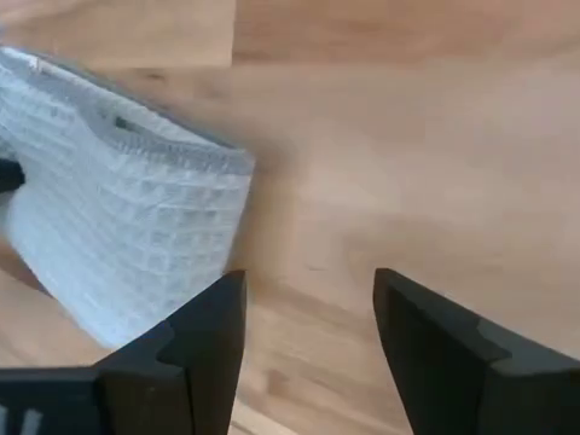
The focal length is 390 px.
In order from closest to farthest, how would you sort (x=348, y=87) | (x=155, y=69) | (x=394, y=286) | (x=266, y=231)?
(x=394, y=286), (x=348, y=87), (x=266, y=231), (x=155, y=69)

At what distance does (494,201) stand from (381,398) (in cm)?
7.1

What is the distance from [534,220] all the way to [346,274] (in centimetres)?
5.6

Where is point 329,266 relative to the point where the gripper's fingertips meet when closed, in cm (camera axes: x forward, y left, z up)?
(2.4, -0.6, 0.2)

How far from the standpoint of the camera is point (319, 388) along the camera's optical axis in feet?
0.457

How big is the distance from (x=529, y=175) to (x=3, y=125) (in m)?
0.243

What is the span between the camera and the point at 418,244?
0.386 feet

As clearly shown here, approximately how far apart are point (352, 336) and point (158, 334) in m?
0.080

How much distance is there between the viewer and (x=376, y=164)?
12.2cm

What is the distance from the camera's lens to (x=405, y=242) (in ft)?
0.392

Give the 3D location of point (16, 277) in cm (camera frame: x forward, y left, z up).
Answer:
(25.2, 18.1, -4.0)

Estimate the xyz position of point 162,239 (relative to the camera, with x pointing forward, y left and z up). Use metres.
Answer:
(0.135, 0.044, -0.008)

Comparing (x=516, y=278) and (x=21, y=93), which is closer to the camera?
(x=516, y=278)

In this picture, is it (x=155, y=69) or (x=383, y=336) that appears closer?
(x=383, y=336)

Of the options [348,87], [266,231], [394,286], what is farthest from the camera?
[266,231]

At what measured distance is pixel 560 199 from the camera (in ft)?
0.325

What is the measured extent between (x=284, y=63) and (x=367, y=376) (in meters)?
0.110

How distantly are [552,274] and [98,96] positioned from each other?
0.173 meters

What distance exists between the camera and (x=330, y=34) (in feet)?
0.415

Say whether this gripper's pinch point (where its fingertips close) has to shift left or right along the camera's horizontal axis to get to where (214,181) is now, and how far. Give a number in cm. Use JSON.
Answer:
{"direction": "left", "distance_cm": 3.2}

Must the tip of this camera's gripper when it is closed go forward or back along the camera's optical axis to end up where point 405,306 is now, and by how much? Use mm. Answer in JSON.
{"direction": "back", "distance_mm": 25}

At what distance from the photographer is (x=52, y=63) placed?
19.0 cm

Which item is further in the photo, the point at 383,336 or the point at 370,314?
the point at 370,314

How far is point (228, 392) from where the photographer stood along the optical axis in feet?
0.270

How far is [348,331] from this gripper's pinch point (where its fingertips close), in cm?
3.2

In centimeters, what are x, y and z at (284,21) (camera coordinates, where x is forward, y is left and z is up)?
(13.5, 0.2, 6.8)

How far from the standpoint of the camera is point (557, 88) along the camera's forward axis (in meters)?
0.098
